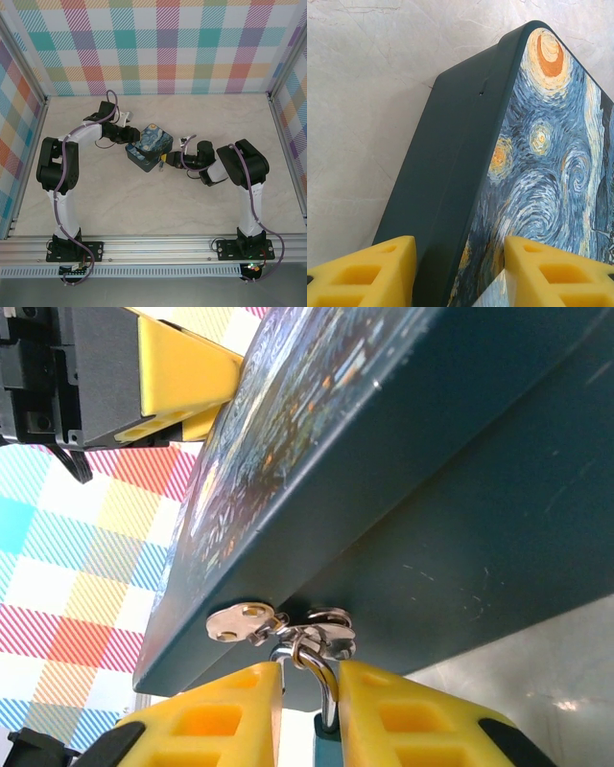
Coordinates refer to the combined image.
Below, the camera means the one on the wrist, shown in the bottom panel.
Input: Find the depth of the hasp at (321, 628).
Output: 9.0 centimeters.
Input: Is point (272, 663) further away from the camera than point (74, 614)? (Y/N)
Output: N.
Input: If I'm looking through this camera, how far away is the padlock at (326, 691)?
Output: 8.9 centimeters.
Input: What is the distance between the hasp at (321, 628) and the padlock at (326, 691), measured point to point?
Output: 1.5 centimeters.
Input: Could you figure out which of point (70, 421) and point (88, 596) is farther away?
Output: Point (88, 596).
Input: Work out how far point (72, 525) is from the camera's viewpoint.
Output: 63.2 centimeters.
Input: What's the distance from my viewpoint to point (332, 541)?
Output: 6.1 centimeters.
